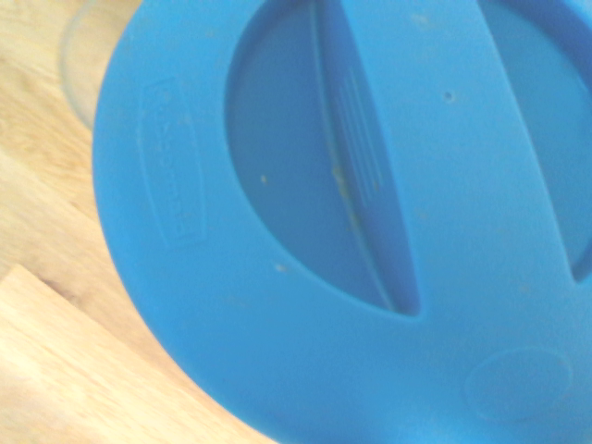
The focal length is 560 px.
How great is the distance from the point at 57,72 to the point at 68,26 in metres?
0.034

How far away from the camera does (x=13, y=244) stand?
1.190 ft

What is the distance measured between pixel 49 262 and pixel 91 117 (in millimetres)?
99

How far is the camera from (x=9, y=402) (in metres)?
0.351

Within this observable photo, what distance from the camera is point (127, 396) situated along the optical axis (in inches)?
14.12

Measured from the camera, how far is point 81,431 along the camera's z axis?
0.353 metres

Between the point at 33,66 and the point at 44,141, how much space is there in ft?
0.172

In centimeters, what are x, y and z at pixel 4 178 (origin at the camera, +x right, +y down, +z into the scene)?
(-19.0, -2.5, 36.7)

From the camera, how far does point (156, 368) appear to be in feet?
1.191

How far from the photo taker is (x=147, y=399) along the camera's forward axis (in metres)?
0.360

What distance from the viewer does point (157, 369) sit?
0.363 m

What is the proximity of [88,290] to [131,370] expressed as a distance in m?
0.058

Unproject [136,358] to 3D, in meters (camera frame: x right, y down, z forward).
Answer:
(-0.103, 0.091, 0.362)

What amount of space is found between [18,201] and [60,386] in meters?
0.121

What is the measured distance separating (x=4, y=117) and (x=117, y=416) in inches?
8.17

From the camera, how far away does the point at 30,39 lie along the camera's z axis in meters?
0.379

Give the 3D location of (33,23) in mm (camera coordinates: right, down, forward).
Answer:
(-177, -130, 381)

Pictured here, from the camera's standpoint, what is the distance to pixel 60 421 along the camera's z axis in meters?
0.352
